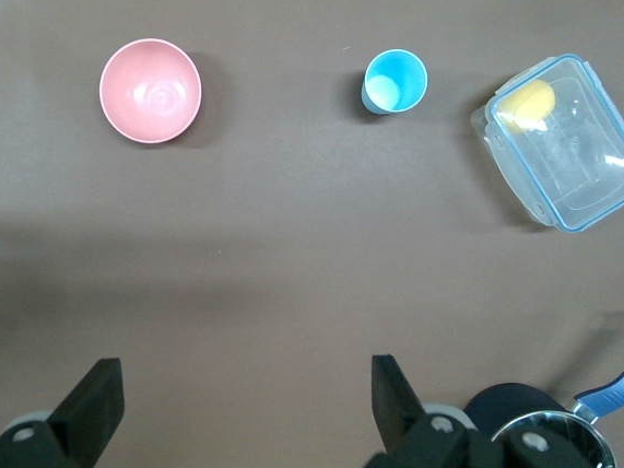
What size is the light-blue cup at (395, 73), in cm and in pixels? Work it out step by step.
Real span ~ 8.3 cm
Edge pixels: (395, 49), (395, 112)
Span in the image = 112 - 49 = 63 px
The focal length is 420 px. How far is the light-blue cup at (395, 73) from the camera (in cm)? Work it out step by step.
Distance from the camera = focal length * real span / span in the image = 420 * 8.3 / 63 = 55.3 cm
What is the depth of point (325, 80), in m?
0.594
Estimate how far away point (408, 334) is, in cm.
61.3
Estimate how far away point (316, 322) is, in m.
0.614
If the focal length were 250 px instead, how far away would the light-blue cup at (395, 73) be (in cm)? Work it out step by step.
Distance from the camera = focal length * real span / span in the image = 250 * 8.3 / 63 = 32.9 cm
